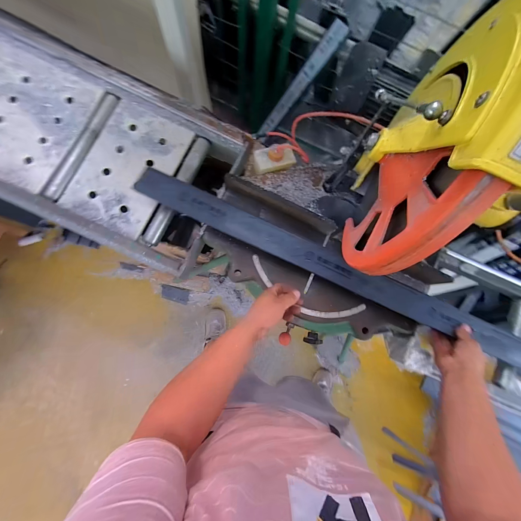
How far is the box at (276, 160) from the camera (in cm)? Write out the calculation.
Edge pixels: (252, 163), (294, 154)
Actual span ≈ 10.7 cm
Apparent span = √((294 − 252)² + (163 − 154)²) = 43 px
Focal length ≈ 250 px
Depth = focal length × actual span / apparent span = 250 × 10.7 / 43 = 62.2 cm
